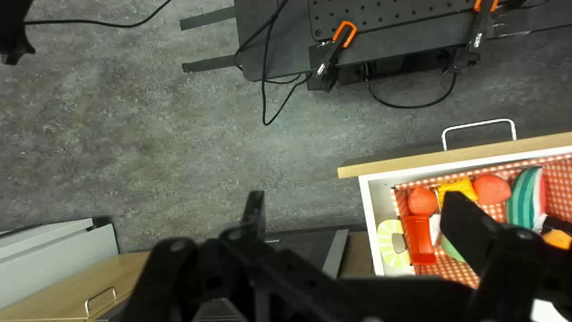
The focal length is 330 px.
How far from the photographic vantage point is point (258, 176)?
1539 millimetres

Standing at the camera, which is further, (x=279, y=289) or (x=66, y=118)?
(x=66, y=118)

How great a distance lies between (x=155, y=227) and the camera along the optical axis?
5.631 feet

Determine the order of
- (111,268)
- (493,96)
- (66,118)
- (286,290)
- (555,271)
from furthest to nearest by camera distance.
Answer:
1. (66,118)
2. (111,268)
3. (493,96)
4. (555,271)
5. (286,290)

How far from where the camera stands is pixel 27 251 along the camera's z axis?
1.327 metres

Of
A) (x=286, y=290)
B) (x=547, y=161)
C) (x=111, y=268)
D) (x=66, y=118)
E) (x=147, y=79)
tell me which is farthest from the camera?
(x=66, y=118)

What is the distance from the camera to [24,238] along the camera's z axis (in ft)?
4.549

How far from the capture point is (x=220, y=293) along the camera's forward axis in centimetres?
11.7

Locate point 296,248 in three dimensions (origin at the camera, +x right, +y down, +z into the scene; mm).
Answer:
(34, 309, 1156)

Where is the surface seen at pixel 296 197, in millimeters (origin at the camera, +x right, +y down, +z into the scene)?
(44, 168, 1502)

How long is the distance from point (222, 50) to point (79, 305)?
3.741 feet

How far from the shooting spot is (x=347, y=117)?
140.6cm

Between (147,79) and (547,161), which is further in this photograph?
(147,79)

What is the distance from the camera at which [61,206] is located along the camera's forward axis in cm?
186.5

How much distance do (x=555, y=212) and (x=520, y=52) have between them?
0.956 m

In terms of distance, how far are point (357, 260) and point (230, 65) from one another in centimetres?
102.4

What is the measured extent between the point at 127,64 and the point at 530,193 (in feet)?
5.701

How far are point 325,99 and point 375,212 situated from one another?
917 mm

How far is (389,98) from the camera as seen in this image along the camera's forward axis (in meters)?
1.355

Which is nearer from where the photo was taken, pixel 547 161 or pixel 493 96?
pixel 547 161

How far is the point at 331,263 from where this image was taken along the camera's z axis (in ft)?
3.122

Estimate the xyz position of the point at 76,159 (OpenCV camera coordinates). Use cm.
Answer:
(-116.1, -0.8, 180.5)

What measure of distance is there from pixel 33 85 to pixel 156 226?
1065 mm
